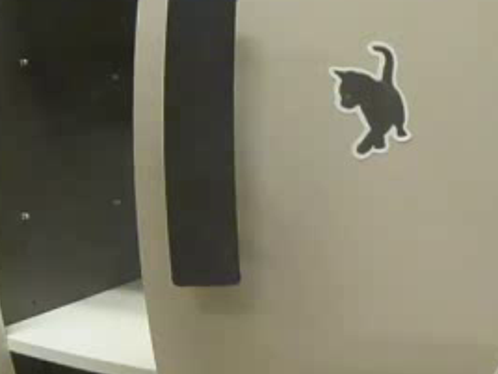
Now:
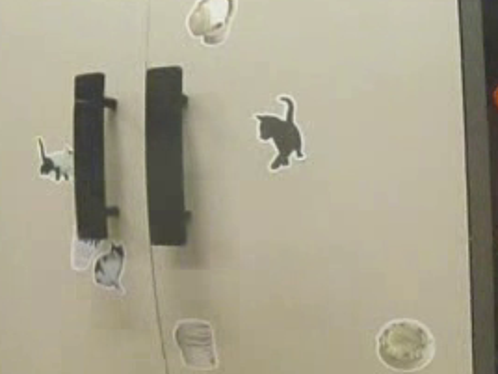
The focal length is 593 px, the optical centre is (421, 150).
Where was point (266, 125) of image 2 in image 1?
[350, 86]
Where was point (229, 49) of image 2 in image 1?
out of view
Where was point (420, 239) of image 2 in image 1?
out of view
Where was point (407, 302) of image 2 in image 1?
out of view
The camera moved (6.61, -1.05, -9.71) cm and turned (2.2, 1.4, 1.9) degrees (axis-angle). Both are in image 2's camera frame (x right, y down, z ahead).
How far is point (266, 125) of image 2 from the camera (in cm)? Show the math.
In image 1: (350, 86)
Lens distortion: too large to triangulate
Estimated depth ~ 43.7 cm
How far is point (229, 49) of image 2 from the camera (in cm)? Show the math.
In image 1: out of view, so can't triangulate
Estimated depth ~ 44.4 cm
